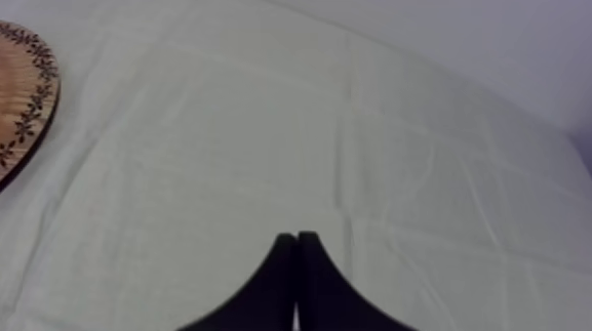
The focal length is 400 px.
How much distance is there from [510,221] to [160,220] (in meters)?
0.367

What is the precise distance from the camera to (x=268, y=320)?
0.065 metres

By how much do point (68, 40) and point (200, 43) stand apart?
17.6cm

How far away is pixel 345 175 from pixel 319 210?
0.057m

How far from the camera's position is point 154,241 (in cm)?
28.7

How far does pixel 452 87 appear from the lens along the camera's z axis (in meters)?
0.586

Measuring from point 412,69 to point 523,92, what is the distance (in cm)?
22.6

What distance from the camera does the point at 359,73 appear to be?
52.9cm

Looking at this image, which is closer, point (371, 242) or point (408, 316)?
point (408, 316)

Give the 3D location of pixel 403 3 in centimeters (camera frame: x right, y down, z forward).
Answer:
(16.4, -25.2, 56.5)

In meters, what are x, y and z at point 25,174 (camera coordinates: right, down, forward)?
(-0.242, 0.006, 0.296)

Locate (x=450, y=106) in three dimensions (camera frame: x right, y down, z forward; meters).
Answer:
(0.223, -0.088, 0.543)

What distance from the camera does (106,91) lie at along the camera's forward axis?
0.386m

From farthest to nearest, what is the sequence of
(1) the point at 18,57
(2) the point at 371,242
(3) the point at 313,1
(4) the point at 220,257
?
(3) the point at 313,1, (1) the point at 18,57, (2) the point at 371,242, (4) the point at 220,257

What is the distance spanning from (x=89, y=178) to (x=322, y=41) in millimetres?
380

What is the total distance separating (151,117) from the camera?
37.5 cm

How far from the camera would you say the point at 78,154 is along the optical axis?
0.324m

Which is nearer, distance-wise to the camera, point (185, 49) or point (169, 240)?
point (169, 240)

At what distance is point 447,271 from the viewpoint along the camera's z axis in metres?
0.330

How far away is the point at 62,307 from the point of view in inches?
9.11

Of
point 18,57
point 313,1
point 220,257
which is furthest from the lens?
point 313,1

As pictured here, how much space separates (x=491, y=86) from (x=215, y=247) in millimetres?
555

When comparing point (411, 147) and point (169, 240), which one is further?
point (411, 147)
